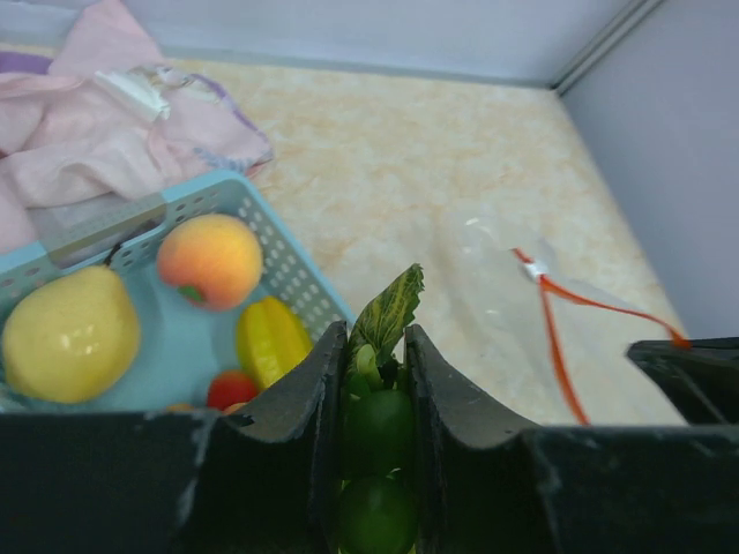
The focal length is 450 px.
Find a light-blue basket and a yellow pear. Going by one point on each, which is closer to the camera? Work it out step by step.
Light-blue basket: pixel (295, 271), depth ≈ 36.5 cm
Yellow pear: pixel (69, 335), depth ≈ 27.2 cm
Compare the depths: 27.2 < 36.5
Answer: yellow pear
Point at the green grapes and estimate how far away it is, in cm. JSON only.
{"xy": [379, 433], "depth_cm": 11.2}
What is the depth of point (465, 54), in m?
0.697
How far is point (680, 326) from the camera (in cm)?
69.0
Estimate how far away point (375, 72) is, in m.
0.622
